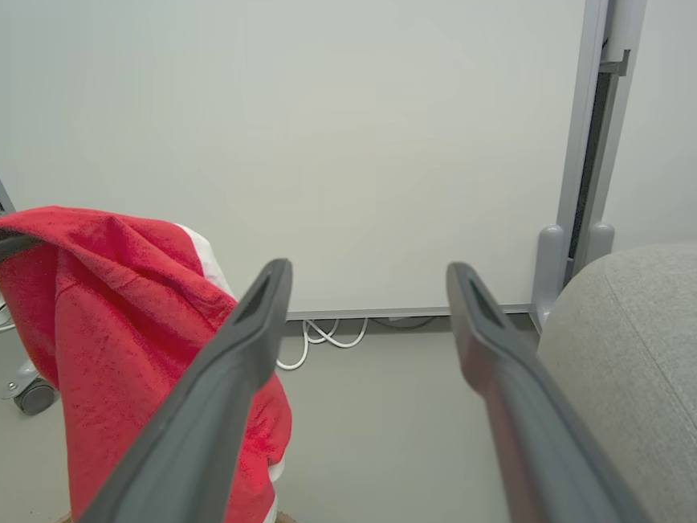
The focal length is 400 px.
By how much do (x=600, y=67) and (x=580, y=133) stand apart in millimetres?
92

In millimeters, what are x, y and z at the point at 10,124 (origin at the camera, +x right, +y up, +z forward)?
(-565, 229, 661)

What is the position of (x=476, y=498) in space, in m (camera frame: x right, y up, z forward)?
(0.173, -0.321, 0.522)

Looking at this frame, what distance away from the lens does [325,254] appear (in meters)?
0.718

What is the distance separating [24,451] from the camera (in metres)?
0.687

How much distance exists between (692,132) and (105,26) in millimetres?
873

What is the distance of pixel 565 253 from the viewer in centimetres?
66.2

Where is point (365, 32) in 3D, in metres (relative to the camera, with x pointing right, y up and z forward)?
(0.023, 0.313, 0.526)

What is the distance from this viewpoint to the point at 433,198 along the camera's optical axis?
63.8 centimetres

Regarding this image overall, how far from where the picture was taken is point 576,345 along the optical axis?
13.58 inches

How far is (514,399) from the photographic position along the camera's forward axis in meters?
0.067

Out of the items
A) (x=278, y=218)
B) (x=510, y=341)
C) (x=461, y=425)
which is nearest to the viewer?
(x=510, y=341)

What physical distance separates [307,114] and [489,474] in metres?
0.587

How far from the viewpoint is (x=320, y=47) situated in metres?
0.544

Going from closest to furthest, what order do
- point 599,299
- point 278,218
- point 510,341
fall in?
point 510,341, point 599,299, point 278,218

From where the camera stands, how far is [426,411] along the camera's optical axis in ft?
2.134

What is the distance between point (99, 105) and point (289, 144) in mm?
306

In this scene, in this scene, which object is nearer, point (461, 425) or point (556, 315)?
point (556, 315)

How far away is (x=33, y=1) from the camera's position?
21.96 inches

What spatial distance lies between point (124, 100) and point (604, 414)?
73.2 cm

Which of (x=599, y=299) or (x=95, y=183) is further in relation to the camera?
(x=95, y=183)

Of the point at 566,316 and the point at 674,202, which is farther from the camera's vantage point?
the point at 674,202

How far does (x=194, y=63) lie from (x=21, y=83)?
29.7 cm
